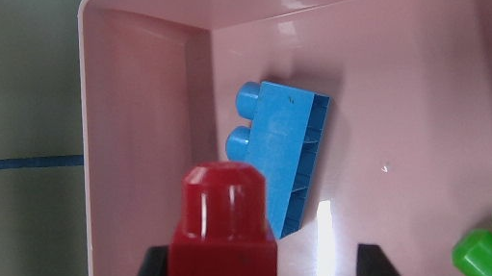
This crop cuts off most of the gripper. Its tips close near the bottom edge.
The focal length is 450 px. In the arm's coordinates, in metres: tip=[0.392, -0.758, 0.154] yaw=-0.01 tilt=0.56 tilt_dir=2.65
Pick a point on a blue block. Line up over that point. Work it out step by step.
Blue block: pixel (281, 140)
Where the gripper would land: (262, 267)
Gap right in the image ≈ -0.039 m, ignoring height (the point only appears right of the landing spot because of the viewpoint)
Gap up in the image ≈ 0.053 m
Image right, in the arm's axes = (cos(yaw), sin(yaw)) = (cos(-0.01), sin(-0.01)) = (1.000, -0.010)
Image up, in the arm's axes = (-sin(yaw), cos(yaw)) = (0.010, 1.000)
Move = gap right × image right + gap up × image up = -0.039 × (1.000, -0.010) + 0.053 × (0.010, 1.000) = (-0.038, 0.053) m
Goal = tip + move = (0.392, -0.758) + (-0.038, 0.053) = (0.354, -0.705) m
Distance to move = √((-0.038)² + 0.053²) = 0.065 m
Lined up before moving (within 0.02 m)? 0.065 ≥ 0.02, so no
